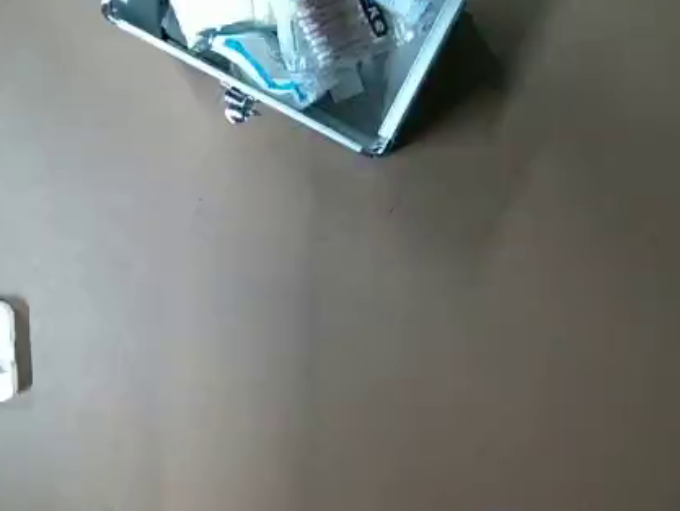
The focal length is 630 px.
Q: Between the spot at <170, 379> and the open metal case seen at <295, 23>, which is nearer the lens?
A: The open metal case seen at <295, 23>.
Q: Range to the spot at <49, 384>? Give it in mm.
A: Around 685 mm.
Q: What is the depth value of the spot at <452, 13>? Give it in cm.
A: Around 47.5 cm.
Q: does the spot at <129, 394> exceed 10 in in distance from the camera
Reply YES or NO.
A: YES.
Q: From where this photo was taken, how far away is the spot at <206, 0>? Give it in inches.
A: Around 20.9 in.
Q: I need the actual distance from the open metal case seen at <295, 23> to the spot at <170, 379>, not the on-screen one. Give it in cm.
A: Around 37.9 cm.
